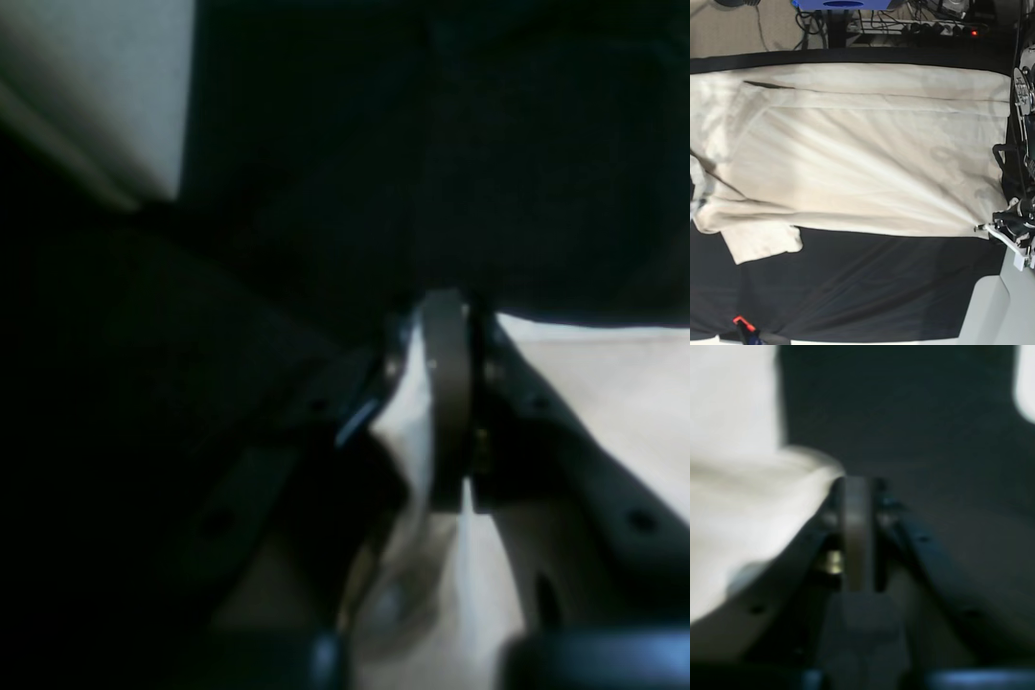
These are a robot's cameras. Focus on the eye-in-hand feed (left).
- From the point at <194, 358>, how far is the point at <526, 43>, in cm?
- 16.6 centimeters
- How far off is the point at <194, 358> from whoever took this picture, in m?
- 0.186 meters
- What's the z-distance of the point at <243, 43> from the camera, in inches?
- 7.9 inches
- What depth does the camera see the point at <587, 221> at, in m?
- 0.176 meters
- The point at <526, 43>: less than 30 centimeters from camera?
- yes
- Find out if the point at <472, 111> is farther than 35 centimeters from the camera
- no
